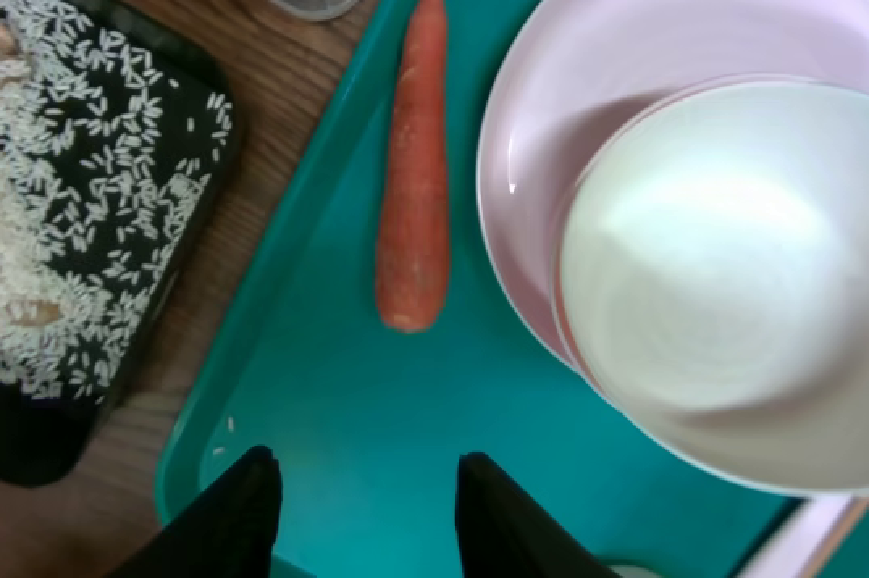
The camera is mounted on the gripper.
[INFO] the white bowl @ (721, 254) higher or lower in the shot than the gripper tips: Higher.
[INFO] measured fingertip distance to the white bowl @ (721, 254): 17 centimetres.
